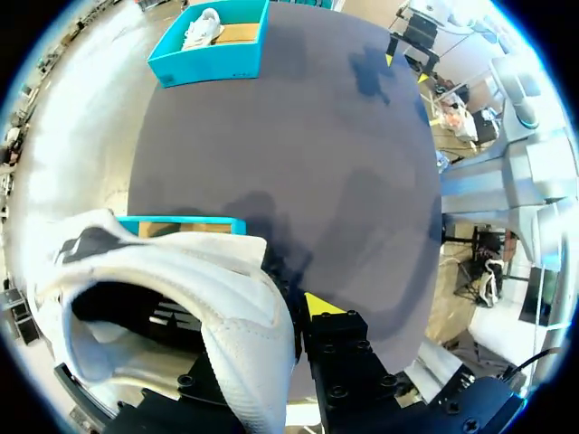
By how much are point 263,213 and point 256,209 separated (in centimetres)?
1.9

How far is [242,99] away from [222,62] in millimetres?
127

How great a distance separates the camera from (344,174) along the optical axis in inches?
18.10

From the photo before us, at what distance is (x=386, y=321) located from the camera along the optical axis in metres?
0.479

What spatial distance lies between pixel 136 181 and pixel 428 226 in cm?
87.8

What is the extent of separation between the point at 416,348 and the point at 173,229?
0.891m

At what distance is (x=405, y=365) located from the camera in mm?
502

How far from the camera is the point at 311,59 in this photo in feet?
1.489

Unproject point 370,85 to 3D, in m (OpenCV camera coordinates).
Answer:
(0.277, -0.459, 0.481)

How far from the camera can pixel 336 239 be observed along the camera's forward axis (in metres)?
0.455

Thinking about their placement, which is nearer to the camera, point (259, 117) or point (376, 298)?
point (259, 117)

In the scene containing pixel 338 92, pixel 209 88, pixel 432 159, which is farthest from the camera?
pixel 432 159

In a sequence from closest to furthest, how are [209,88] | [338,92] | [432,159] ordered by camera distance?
[209,88] < [338,92] < [432,159]

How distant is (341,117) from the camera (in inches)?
18.19

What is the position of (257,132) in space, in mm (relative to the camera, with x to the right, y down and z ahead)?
(-76, -219, 430)

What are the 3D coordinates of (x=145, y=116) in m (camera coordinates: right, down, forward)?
(-0.424, -0.312, 0.383)

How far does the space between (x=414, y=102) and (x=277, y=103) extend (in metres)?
0.542

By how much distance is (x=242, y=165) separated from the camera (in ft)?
1.394

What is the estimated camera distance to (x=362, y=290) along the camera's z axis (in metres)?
0.465

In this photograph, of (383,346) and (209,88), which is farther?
(383,346)

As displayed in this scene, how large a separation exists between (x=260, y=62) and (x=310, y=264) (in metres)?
0.604

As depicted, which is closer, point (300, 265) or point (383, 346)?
point (300, 265)

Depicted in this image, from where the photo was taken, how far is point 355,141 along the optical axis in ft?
1.529
